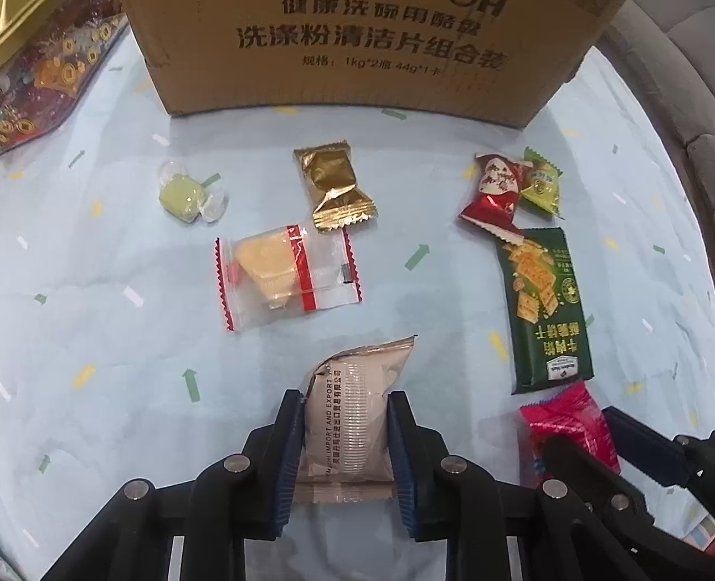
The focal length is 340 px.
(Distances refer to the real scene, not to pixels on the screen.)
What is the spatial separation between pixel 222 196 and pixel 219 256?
31 millimetres

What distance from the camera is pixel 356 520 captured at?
0.124 metres

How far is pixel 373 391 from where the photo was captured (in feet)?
0.355

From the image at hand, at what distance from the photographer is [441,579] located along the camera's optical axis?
0.118 metres

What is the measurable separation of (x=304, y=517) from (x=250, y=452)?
6.8 centimetres

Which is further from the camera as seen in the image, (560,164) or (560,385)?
(560,164)

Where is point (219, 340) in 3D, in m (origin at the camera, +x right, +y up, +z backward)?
(-0.060, -0.021, -0.139)

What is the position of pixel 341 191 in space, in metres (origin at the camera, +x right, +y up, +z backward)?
(-0.007, 0.045, -0.152)

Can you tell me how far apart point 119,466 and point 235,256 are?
116 mm

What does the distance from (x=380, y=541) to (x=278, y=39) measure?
9.33 inches

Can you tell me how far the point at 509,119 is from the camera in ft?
0.614

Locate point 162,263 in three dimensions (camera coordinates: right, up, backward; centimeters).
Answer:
(-9.3, 1.4, -14.4)

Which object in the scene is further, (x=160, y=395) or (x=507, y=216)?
(x=507, y=216)

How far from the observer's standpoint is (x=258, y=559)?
113 mm

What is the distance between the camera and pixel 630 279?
17.8cm

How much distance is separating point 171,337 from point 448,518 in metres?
0.132

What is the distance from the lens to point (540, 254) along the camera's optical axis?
0.161m

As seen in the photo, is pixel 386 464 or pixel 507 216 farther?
pixel 507 216

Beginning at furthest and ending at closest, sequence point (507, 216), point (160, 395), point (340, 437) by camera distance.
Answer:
point (507, 216) > point (160, 395) > point (340, 437)

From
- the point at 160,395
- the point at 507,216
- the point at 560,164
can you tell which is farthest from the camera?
the point at 560,164

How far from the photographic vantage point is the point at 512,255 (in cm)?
15.8

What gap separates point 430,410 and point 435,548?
70mm

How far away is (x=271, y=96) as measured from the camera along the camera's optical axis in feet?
0.545
